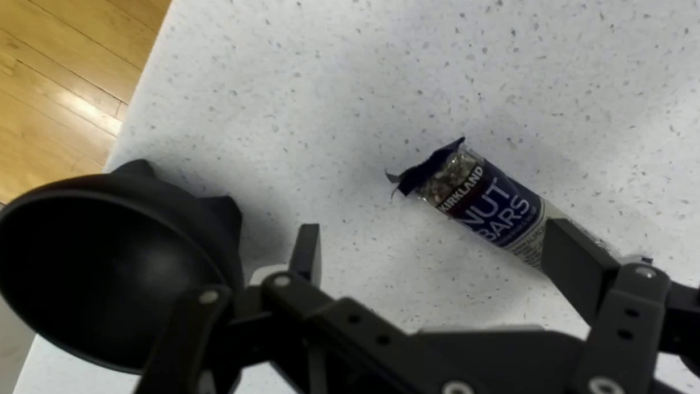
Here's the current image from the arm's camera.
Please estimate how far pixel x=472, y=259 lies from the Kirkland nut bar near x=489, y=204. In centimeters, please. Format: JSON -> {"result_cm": 5.3}
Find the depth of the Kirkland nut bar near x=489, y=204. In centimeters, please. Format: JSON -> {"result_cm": 20.7}
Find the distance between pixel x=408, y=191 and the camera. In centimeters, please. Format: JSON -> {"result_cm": 22.5}
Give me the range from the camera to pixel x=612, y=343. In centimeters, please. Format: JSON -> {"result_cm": 8.3}
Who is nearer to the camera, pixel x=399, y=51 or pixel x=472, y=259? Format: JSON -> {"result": "pixel x=399, y=51"}
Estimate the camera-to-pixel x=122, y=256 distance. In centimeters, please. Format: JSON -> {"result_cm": 22.9}
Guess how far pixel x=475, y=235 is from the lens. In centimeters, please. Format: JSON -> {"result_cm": 23.9}
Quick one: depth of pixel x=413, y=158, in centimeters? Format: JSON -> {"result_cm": 21.9}
